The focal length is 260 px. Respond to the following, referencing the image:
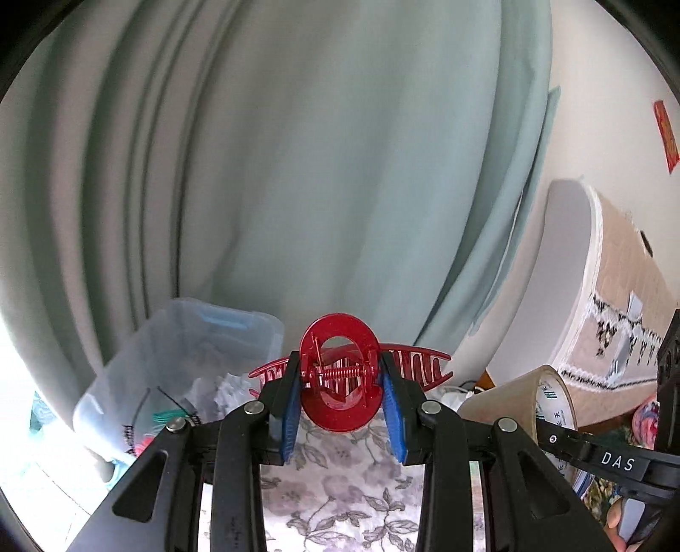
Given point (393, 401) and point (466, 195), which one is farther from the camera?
point (466, 195)

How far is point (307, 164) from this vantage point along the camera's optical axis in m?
0.38

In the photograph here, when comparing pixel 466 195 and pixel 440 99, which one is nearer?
pixel 440 99

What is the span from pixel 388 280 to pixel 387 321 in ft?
0.29

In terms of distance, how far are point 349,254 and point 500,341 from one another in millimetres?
396

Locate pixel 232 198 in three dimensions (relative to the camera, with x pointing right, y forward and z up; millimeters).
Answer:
(-178, 393, 153)

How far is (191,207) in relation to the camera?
37.8cm

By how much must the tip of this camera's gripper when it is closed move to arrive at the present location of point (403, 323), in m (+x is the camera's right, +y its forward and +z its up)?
(0.133, 0.397, -0.036)

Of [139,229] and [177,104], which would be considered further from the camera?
[139,229]

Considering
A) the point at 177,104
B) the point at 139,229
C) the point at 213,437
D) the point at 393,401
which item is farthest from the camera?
the point at 139,229

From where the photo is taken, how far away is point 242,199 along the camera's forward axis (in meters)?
0.40

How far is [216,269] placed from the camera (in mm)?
450

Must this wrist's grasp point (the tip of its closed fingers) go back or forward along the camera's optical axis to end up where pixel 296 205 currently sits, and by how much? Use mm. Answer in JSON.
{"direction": "forward", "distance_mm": 275}

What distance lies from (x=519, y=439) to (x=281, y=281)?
0.45 m

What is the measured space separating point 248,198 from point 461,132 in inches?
15.12

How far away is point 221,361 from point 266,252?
0.24m

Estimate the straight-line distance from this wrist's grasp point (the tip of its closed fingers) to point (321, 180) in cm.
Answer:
33.4

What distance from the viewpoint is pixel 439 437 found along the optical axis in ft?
0.20

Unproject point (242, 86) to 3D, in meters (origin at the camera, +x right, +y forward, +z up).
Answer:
(-0.152, 0.301, 0.321)

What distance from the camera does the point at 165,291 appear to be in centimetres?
41.0

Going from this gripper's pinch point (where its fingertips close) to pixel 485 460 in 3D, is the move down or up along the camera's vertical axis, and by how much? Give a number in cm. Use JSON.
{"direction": "down", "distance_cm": 1.9}

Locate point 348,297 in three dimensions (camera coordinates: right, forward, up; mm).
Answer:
(18, 510, -15)

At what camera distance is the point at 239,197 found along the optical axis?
396 millimetres

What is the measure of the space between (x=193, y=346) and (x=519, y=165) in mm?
726

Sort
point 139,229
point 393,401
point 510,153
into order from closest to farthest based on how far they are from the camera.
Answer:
point 393,401 → point 139,229 → point 510,153

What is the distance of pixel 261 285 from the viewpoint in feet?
1.55

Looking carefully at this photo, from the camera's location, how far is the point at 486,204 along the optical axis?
430 millimetres
